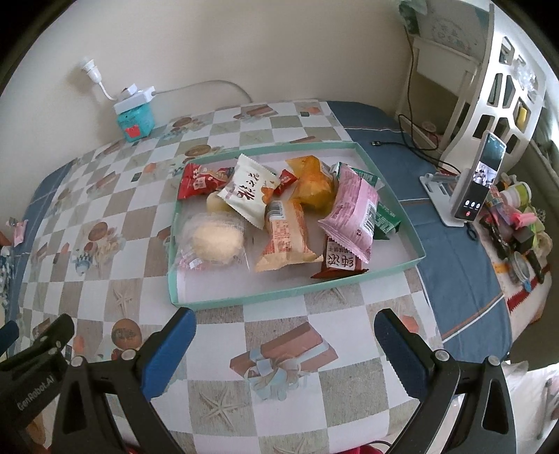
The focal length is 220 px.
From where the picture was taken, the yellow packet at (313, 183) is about 24.0 centimetres away.
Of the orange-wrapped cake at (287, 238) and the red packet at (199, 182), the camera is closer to the orange-wrapped cake.
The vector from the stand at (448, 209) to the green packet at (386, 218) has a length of 17.2 centimetres.
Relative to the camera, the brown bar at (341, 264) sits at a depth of 21.5 centimetres.
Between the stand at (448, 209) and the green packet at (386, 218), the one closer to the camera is the green packet.
